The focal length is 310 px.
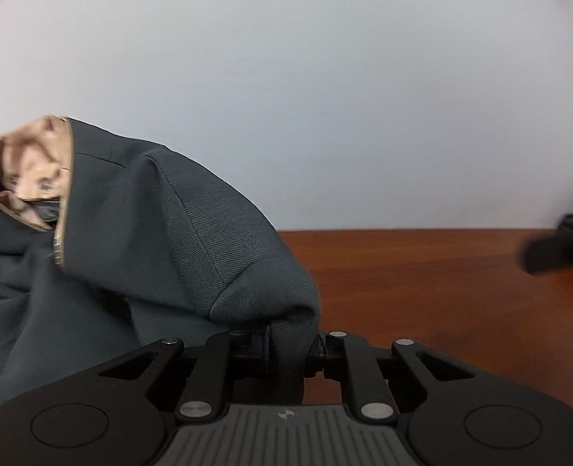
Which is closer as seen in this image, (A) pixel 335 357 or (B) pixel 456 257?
(A) pixel 335 357

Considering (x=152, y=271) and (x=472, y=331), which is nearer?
(x=152, y=271)

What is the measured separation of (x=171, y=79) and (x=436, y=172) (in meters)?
0.508

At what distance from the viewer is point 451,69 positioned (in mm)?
448

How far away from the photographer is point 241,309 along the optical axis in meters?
0.115

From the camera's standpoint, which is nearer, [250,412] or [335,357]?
[250,412]

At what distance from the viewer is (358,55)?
41.8cm

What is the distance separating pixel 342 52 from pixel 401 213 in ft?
1.105

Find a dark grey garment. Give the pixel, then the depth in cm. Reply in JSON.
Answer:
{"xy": [138, 231], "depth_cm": 12.4}

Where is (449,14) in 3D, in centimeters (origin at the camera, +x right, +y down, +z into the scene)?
(28.5, -39.1, 38.6)

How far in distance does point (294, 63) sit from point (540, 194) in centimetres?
77.0

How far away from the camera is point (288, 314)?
11.8 centimetres

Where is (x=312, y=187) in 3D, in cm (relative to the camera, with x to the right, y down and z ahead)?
(4.6, -7.9, 53.2)

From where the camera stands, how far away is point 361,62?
426 mm

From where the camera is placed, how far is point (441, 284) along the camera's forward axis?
423 millimetres

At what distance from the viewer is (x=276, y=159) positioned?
49.3 centimetres

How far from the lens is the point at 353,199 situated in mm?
561

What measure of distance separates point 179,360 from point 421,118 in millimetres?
552

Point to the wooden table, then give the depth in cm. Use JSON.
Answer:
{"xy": [441, 290], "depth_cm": 41.2}
